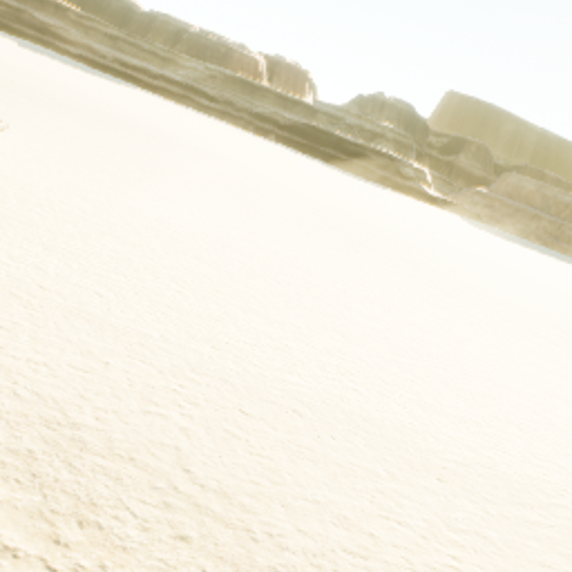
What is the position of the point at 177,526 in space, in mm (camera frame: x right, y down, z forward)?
(-815, 1922, 5862)

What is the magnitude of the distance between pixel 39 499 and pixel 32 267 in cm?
603

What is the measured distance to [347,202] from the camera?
48.7m

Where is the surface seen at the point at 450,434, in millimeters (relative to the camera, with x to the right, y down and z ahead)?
(2426, 2168, 10094)

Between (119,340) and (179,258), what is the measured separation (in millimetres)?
5723

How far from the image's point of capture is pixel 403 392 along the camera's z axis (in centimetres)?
1131

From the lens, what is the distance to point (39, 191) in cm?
1648

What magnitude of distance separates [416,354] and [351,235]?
53.9 ft

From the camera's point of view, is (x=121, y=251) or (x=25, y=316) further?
(x=121, y=251)

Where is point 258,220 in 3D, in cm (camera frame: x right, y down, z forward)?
(-75, -218, 2442)

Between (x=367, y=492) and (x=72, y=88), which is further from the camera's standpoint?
(x=72, y=88)

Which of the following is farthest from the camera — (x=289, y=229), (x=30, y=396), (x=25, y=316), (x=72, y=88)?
(x=72, y=88)

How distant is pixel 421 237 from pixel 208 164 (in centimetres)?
1340

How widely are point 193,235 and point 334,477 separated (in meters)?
11.0

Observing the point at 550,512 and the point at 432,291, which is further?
the point at 432,291

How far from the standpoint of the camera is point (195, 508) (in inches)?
244

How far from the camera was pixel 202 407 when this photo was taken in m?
8.22

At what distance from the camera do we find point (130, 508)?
591cm

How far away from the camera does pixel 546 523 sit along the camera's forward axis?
8.15 metres

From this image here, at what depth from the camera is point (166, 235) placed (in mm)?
16644

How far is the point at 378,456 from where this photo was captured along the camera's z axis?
8.47m

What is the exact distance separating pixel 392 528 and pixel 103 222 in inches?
420

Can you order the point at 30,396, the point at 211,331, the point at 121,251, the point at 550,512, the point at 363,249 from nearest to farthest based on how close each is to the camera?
the point at 30,396, the point at 550,512, the point at 211,331, the point at 121,251, the point at 363,249
